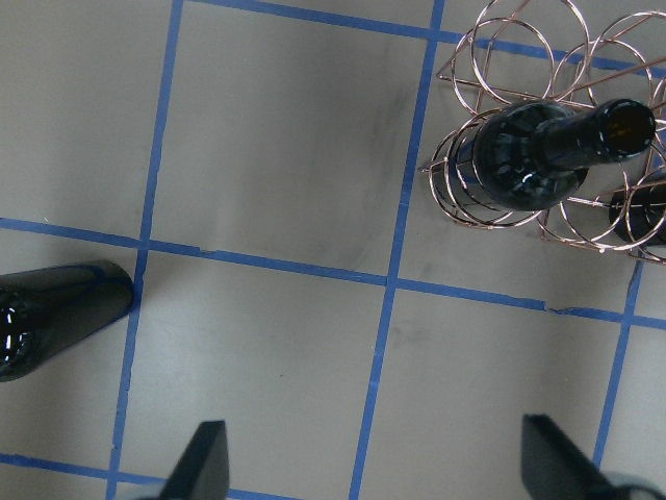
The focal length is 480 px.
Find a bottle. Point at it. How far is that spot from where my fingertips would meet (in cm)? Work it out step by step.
Where the fingertips would meet: at (371, 428), depth ≈ 16.0 cm
Bottle: at (535, 150), depth ≈ 28.1 cm
Ahead = object depth − fingertip depth = 28.1 − 16.0 = 12.1 cm
Right of the fingertips ≈ 10.4 cm
Down from the fingertips ≈ -11.6 cm
Total distance = √(ahead² + right² + down²) = √(12.1² + 10.4² + (-11.6)²) = 19.7 cm
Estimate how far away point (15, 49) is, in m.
0.454
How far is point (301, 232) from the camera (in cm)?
46.9
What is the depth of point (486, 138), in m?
0.311
